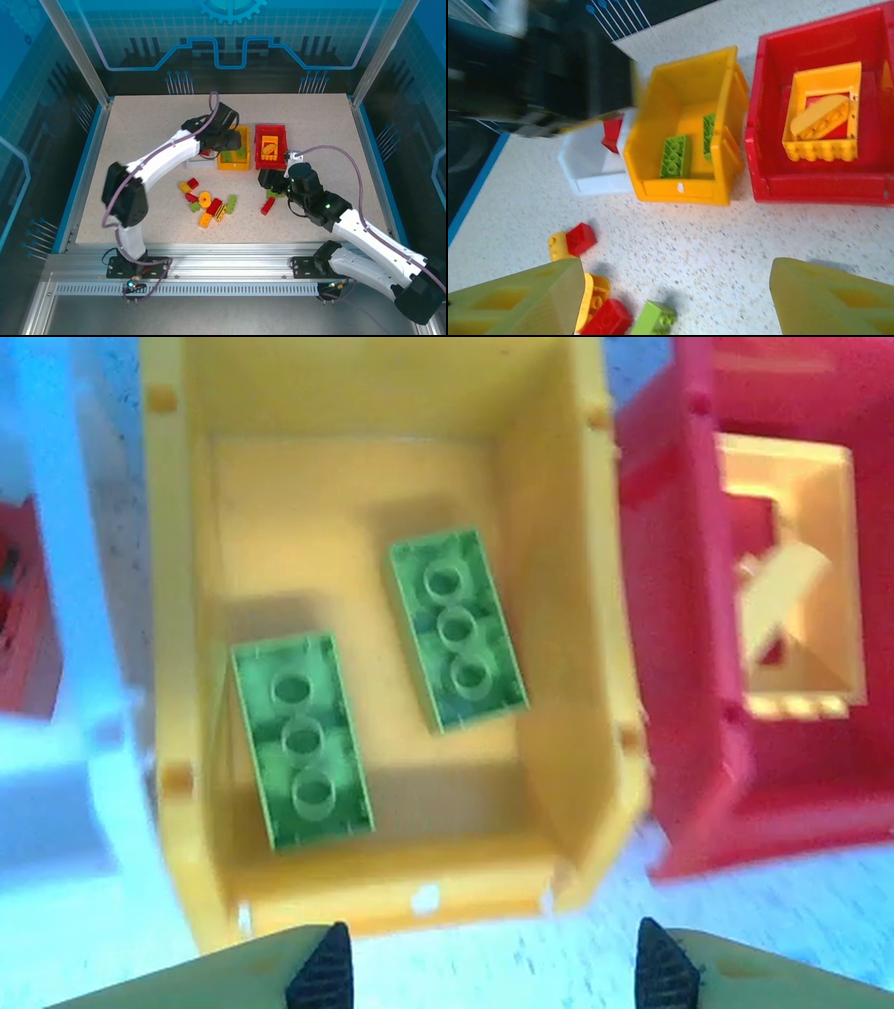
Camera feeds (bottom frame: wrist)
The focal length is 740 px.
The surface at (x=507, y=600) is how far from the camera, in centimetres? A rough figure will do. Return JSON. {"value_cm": 26}
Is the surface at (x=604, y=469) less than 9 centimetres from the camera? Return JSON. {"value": false}
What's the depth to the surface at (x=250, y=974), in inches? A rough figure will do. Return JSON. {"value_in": 3}
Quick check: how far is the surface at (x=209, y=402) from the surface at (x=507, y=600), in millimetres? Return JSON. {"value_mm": 114}
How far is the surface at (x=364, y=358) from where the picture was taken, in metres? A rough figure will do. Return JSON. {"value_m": 0.21}
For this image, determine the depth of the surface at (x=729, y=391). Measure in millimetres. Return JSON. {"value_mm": 249}
